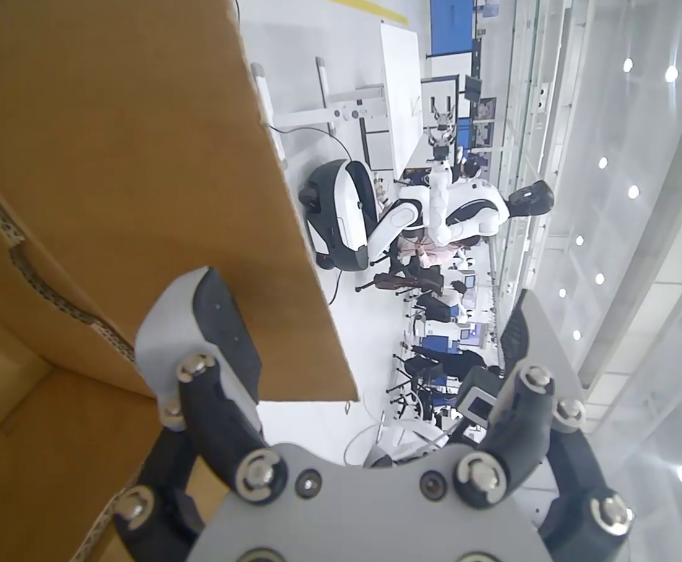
The distance from the camera to pixel x=603, y=308 comes out to 5.00m.
Pixel x=430, y=94 sits 2.25m from the camera.
The segment joining pixel x=535, y=339 and pixel x=624, y=22 has a length of 7.06m.
Between pixel x=435, y=210 and pixel x=633, y=17, the lens is nearest to pixel x=435, y=210.
The distance from the camera to pixel x=535, y=339 comes out to 0.09m.
The estimated distance from pixel x=570, y=23 to pixel x=430, y=94 is 4.66m.
